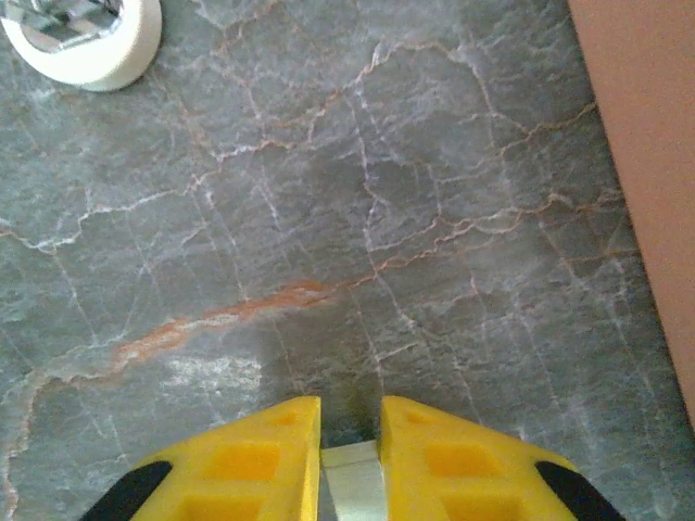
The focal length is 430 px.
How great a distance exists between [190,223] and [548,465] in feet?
0.260

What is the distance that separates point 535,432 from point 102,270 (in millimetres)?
103

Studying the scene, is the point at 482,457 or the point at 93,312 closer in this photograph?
the point at 482,457

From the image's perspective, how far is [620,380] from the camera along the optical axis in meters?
0.089

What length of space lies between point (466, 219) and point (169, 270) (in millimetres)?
64

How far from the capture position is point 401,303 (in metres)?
0.090

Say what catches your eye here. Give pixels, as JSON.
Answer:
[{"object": "salmon-pink tray", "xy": [652, 164]}]

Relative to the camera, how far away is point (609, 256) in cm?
8.4

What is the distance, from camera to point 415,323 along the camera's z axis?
9.0 cm

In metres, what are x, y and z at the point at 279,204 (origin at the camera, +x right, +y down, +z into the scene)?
(-0.015, -0.011, 0.088)

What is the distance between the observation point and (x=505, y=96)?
0.080 metres

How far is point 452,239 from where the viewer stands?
8.6 cm

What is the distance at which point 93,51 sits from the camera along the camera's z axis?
75 millimetres

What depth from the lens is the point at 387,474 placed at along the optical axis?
8.6 centimetres

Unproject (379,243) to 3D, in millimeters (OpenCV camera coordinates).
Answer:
(6, -3, 88)
